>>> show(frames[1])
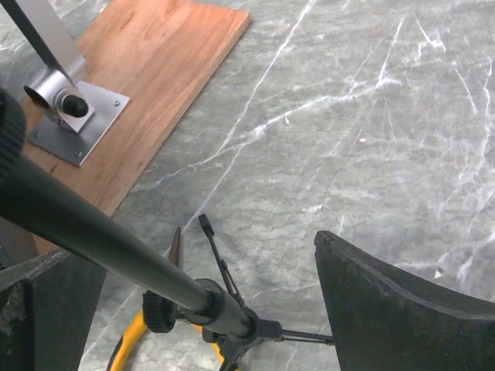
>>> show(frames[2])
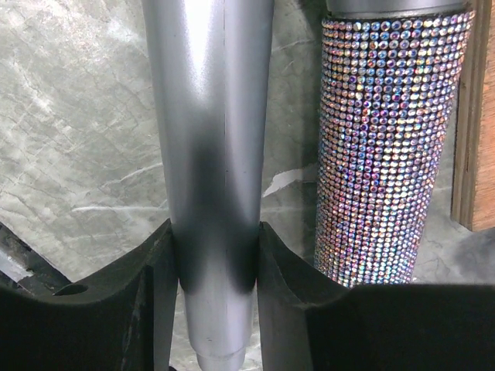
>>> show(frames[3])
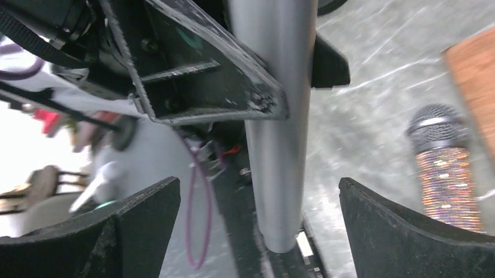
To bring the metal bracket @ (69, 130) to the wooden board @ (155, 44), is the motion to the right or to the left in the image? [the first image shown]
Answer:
right
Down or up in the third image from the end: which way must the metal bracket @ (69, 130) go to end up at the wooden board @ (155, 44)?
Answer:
up
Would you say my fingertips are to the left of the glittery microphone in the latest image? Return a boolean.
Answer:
True
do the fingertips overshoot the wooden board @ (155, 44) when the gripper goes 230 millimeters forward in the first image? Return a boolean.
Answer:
False
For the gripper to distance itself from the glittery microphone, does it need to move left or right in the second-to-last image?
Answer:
left
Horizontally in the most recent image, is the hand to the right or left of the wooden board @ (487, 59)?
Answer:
left
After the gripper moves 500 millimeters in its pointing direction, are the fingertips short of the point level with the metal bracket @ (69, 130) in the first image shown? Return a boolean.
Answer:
False
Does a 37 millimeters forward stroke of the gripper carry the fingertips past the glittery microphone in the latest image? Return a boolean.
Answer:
False
